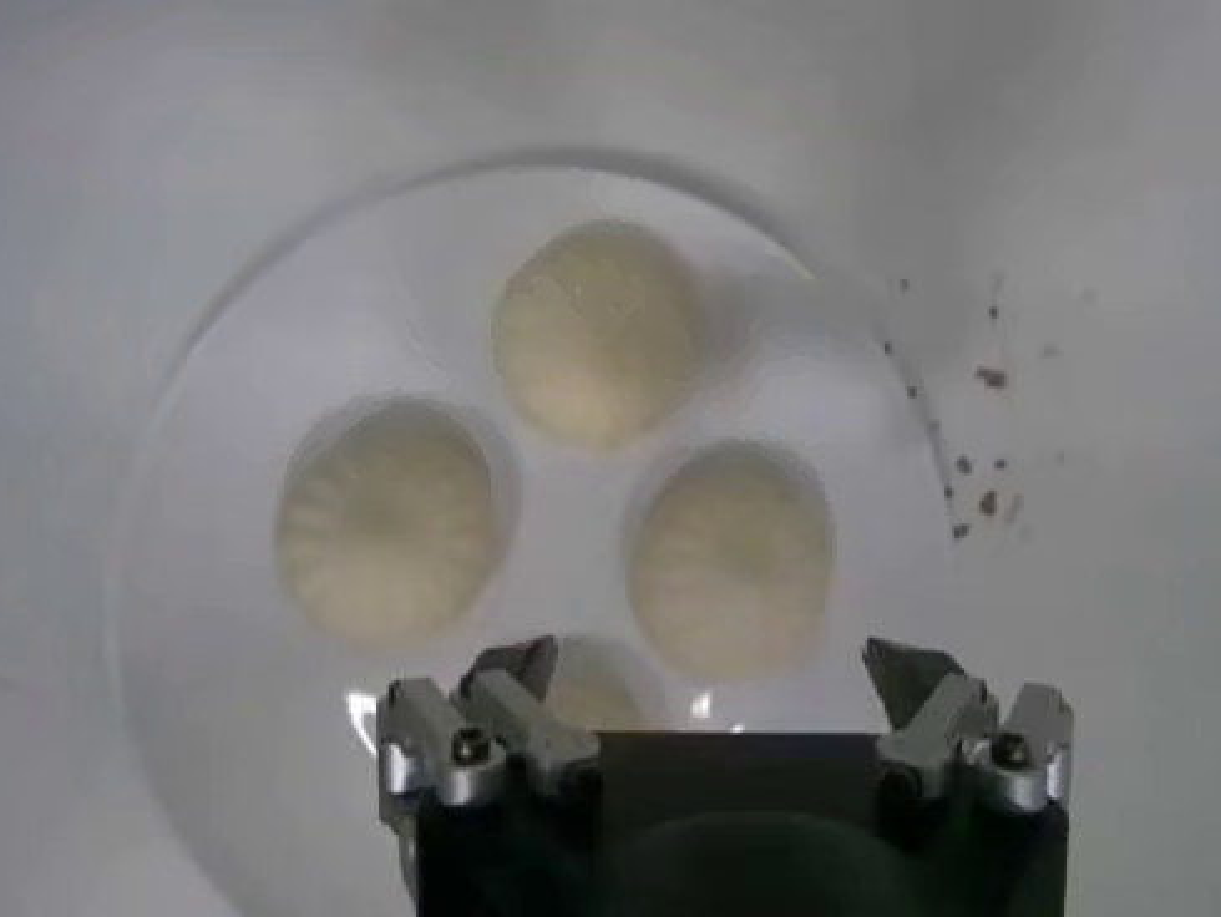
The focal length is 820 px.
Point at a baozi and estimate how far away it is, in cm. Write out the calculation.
Location: (731, 554)
Edge pixels: (730, 444), (730, 681)
Size in pixels = 681 - 444 = 237 px
Physical size ~ 9.5 cm
Distance from the camera = focal length * physical size / size in pixels = 820 * 9.5 / 237 = 32.9 cm
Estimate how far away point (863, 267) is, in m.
0.343
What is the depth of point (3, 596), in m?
0.297
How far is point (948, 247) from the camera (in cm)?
34.8
